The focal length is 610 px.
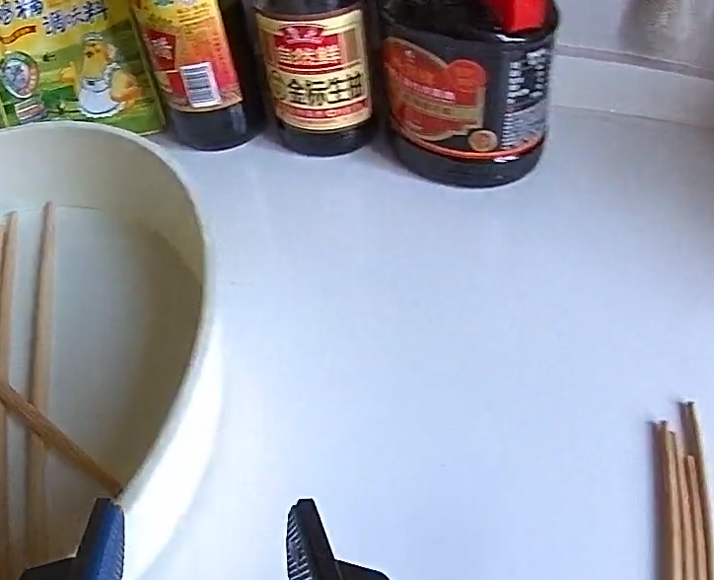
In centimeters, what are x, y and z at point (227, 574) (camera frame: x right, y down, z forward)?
(-4.8, 11.3, 21.8)

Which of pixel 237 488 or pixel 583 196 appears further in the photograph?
pixel 583 196

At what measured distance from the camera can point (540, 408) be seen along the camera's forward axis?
0.263 metres

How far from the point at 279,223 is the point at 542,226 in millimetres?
150

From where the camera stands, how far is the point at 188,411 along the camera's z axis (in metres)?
0.180

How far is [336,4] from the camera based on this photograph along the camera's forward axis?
297mm

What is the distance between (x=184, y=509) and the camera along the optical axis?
0.761 feet

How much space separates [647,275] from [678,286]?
0.020m

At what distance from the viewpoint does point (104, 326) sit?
270 millimetres

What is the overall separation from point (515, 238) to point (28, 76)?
33.9 cm

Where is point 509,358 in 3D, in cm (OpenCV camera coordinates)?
(7.3, 3.0, 28.0)

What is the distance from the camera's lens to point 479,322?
0.293m

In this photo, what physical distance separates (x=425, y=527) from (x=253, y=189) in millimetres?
221

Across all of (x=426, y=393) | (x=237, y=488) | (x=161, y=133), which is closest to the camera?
(x=237, y=488)

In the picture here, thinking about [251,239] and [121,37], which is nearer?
[251,239]

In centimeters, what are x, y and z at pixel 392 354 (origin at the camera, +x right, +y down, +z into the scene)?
(1.7, 3.0, 28.3)

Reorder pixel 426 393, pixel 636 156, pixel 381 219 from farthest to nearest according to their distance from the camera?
pixel 636 156
pixel 381 219
pixel 426 393

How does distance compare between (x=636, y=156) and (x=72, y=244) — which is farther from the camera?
(x=636, y=156)

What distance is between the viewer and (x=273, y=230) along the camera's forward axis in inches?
13.29

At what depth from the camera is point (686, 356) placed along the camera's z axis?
27.8 centimetres

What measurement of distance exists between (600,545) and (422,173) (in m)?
0.224

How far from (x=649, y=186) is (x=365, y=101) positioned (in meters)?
0.187

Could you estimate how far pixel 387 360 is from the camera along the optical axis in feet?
0.923
